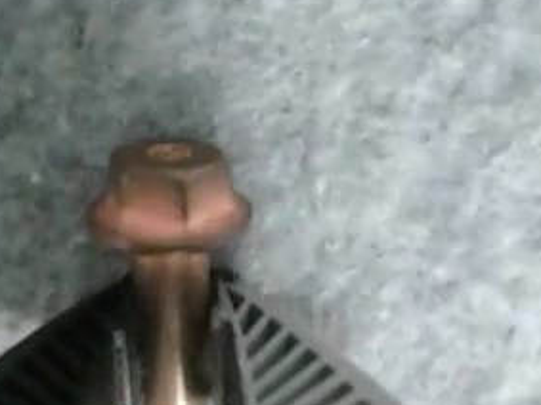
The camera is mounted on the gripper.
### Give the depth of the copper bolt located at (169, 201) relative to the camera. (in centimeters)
9.7

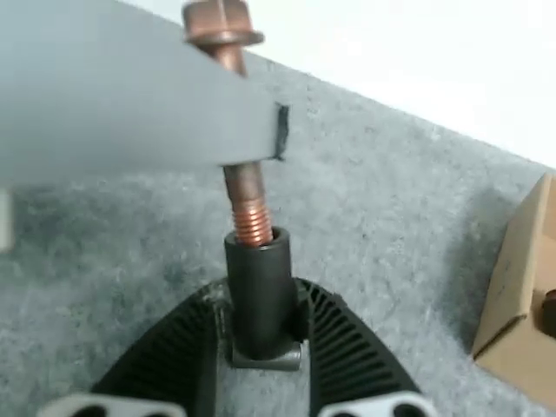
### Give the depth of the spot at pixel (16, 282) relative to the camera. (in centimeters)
21.6

